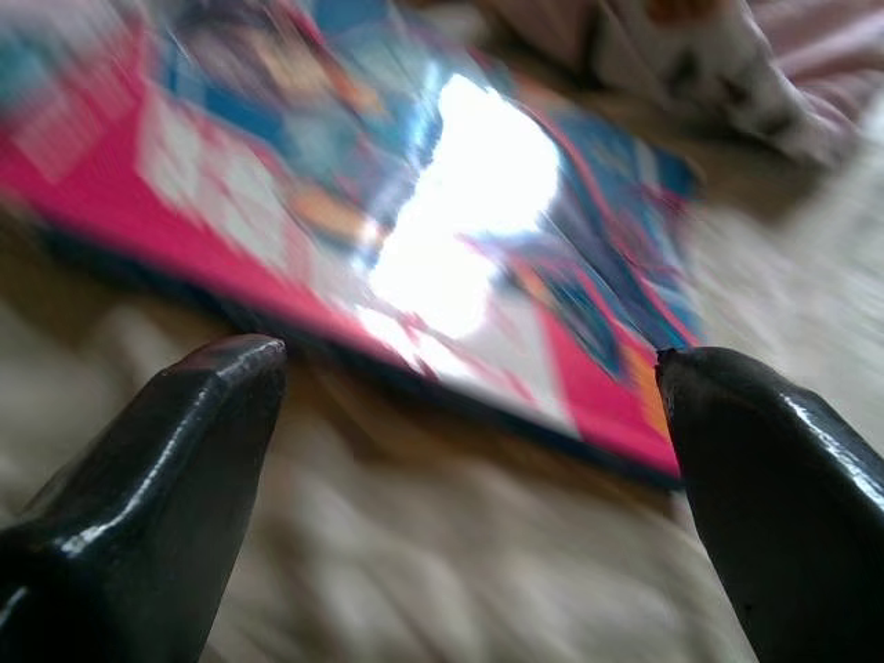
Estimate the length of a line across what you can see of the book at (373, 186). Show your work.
Physical size ~ 19.4 cm
Edge pixels: (55, 65), (693, 309)
Size in pixels = sqrt((693 - 55)**2 + (309 - 65)**2) = 683 px
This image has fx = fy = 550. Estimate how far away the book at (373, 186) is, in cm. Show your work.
Depth = focal length * physical size / size in pixels = 550 * 19.4 / 683 = 15.6 cm
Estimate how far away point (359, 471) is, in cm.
12.8
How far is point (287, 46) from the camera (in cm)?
16.1
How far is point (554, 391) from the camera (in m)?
0.144
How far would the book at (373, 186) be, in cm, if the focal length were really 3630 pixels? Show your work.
Depth = focal length * physical size / size in pixels = 3630 * 19.4 / 683 = 103.1 cm
